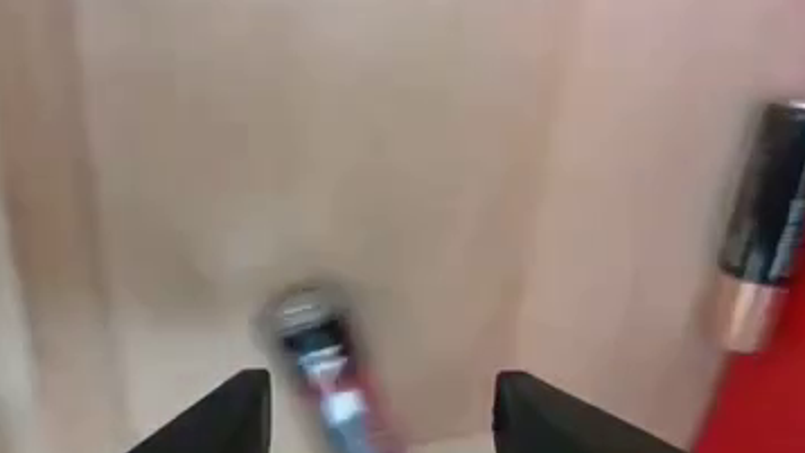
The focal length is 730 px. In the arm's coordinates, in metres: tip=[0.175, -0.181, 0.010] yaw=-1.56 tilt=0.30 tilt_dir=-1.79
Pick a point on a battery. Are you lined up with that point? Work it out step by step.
Battery: at (307, 316)
Going straight down, the gripper lands at: (323, 307)
Offset right in the image ≈ -0.003 m
Offset up in the image ≈ -0.002 m
Image right, in the arm's axes = (cos(yaw), sin(yaw)) = (cos(-1.56), sin(-1.56)) = (0.011, -1.000)
Image up, in the arm's axes = (-sin(yaw), cos(yaw)) = (1.000, 0.011)
Move = offset right * image right + offset up * image up = -0.003 * (0.011, -1.000) + (-0.002) * (1.000, 0.011) = (-0.002, 0.003) m
Goal = tip + move = (0.175, -0.181) + (-0.002, 0.003) = (0.173, -0.178) m
Length of the move = sqrt((-0.002)^2 + 0.003^2) = 0.004 m
Lined up (within 0.02 m)? 0.004 < 0.02, so yes
